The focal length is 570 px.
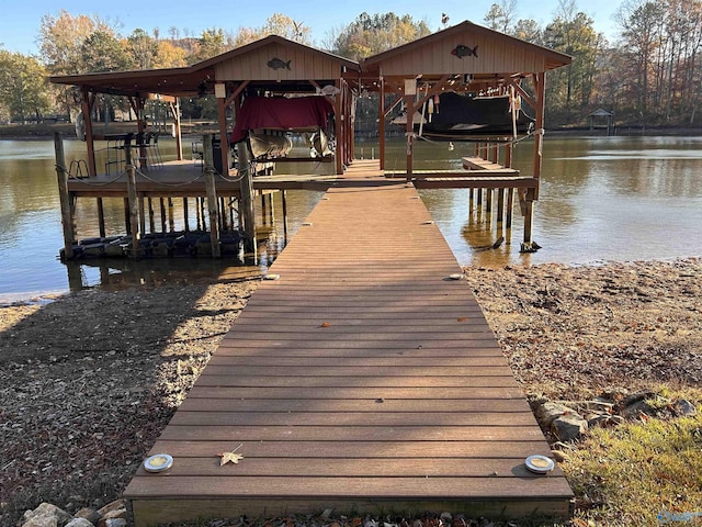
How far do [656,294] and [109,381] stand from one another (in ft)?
29.7

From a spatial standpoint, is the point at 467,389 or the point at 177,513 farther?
the point at 467,389

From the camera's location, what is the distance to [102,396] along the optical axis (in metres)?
6.16

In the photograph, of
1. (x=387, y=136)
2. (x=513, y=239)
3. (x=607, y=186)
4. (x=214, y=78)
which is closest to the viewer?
(x=214, y=78)

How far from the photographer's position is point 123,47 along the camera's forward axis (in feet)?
243

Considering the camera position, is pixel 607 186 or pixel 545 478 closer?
pixel 545 478

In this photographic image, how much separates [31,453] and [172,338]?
371 centimetres

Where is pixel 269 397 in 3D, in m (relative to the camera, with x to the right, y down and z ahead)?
(-0.50, 0.82, 3.52)

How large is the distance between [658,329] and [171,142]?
194ft

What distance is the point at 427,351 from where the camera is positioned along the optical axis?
13.7 feet

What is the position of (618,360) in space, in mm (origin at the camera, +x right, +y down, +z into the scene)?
(3085, 1121, 6637)

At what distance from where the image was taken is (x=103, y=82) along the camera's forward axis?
49.0 feet

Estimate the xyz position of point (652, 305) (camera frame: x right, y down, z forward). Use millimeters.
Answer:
(4994, 700, 9531)

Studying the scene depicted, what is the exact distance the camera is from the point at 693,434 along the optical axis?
351 cm

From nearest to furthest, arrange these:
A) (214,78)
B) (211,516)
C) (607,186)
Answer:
(211,516) < (214,78) < (607,186)

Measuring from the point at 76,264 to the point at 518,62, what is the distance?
11.5 meters

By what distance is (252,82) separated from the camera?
48.6 ft

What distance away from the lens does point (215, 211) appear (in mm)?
13633

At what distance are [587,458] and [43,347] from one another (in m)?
7.66

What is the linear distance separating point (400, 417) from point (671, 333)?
6.25 metres

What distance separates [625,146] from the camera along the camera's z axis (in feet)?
157

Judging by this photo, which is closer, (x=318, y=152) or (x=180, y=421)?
(x=180, y=421)

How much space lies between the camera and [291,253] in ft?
23.1
